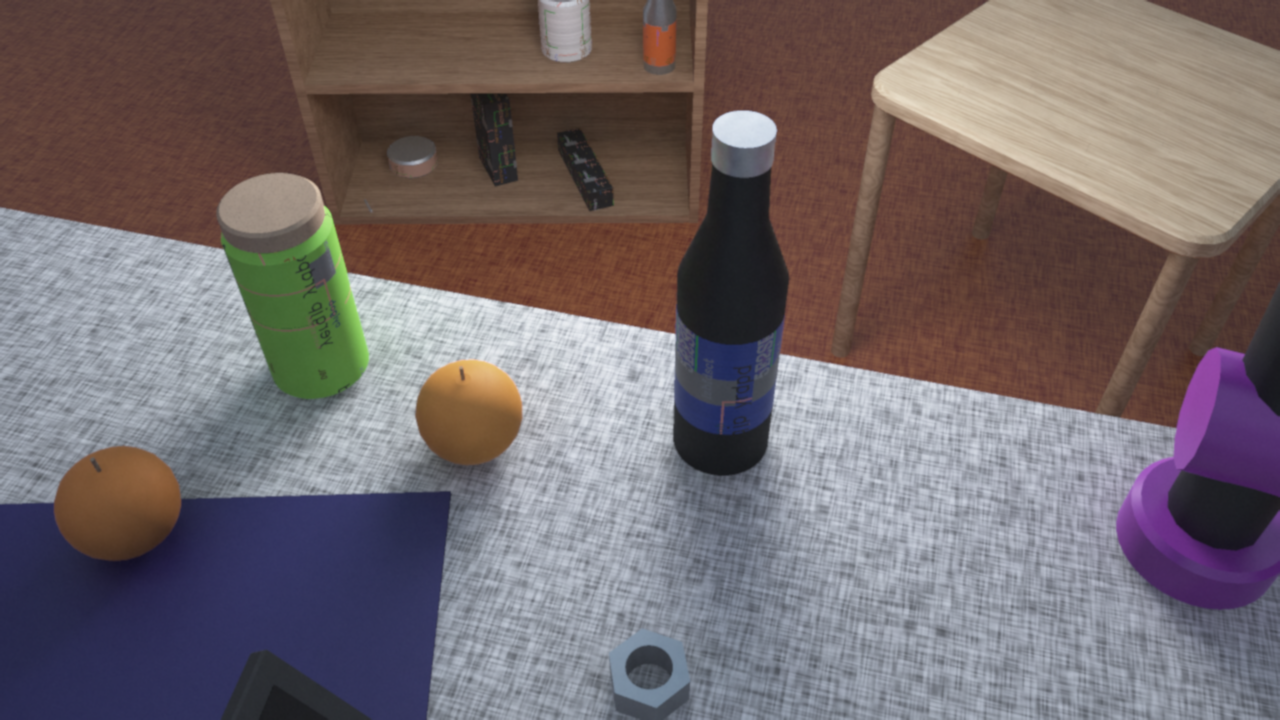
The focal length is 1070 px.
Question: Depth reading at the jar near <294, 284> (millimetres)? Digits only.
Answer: 622

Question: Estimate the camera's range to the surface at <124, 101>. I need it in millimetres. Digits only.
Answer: 2078

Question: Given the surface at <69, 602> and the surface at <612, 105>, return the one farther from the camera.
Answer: surface at <612, 105>

